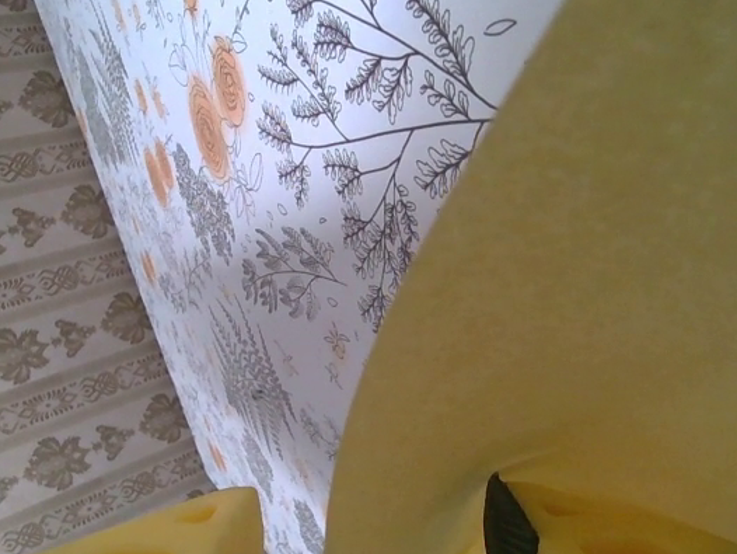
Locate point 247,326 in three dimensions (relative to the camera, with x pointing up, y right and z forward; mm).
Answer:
(-25, -61, 275)

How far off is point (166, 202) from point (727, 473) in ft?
1.137

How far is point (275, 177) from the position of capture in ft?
0.595

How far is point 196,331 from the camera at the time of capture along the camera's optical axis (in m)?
0.408

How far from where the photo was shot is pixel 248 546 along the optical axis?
81 millimetres

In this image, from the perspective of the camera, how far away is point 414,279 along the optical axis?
0.063 m

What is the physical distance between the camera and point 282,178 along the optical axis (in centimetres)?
17.7

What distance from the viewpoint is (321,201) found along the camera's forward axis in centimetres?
15.7

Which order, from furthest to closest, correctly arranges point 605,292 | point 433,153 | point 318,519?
point 318,519, point 433,153, point 605,292

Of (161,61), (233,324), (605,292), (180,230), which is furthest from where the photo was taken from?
(180,230)

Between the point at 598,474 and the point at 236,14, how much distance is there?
6.24 inches

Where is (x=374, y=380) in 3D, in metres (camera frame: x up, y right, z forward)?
(-0.014, 0.001, 0.071)

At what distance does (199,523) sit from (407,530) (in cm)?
3.4

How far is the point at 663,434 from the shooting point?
2.70 inches

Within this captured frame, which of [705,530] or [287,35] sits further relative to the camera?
[287,35]

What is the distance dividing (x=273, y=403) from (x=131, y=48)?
20.6cm

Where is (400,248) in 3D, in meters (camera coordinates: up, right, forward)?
(0.006, 0.007, 0.129)

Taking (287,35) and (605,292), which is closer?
(605,292)

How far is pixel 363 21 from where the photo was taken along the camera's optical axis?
0.114 m

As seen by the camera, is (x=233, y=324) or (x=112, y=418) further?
(x=112, y=418)

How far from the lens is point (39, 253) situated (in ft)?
2.173

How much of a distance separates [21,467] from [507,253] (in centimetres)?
75.9

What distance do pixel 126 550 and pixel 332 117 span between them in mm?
104
